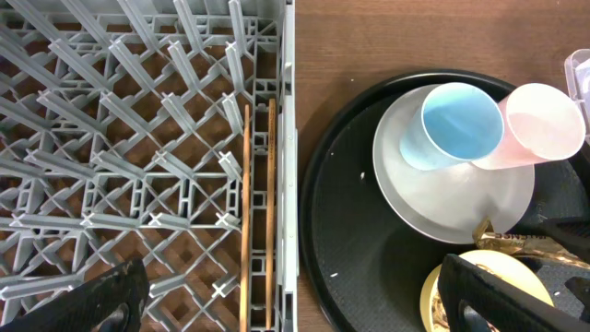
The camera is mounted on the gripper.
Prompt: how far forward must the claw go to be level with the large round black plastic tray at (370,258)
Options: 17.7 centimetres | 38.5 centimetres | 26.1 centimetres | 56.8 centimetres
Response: 17.7 centimetres

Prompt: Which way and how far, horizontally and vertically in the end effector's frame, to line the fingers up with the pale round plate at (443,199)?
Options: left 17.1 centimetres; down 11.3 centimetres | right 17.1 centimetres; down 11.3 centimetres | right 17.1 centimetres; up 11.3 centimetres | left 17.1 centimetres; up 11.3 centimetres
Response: right 17.1 centimetres; down 11.3 centimetres

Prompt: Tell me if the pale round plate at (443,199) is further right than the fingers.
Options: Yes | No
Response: Yes

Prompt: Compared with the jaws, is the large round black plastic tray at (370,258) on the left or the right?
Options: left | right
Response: right

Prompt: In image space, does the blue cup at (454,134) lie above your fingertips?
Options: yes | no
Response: yes

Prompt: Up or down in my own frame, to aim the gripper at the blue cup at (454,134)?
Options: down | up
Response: down

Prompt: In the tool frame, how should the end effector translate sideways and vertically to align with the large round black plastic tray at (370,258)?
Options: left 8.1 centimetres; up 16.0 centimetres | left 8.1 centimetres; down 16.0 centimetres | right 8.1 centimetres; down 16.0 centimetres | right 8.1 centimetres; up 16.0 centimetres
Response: right 8.1 centimetres; down 16.0 centimetres

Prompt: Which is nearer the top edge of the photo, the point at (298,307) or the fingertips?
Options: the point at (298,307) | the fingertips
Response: the fingertips

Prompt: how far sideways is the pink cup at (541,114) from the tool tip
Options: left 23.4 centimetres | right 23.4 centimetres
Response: right 23.4 centimetres

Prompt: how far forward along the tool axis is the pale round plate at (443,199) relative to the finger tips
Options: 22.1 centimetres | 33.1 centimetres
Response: 22.1 centimetres

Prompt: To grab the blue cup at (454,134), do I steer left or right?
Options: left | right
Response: right

